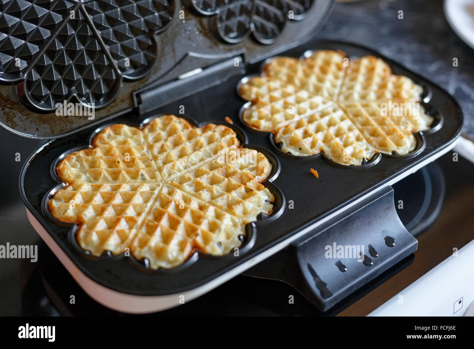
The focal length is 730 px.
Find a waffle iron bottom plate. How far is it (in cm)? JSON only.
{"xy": [261, 233], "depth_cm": 54.9}
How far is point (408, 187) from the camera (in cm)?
65.7
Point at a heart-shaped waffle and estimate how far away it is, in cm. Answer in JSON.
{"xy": [162, 191], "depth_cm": 58.6}
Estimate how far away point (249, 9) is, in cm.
68.5
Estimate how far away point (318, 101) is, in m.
0.683
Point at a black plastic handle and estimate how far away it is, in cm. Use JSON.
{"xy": [344, 268], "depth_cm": 56.1}
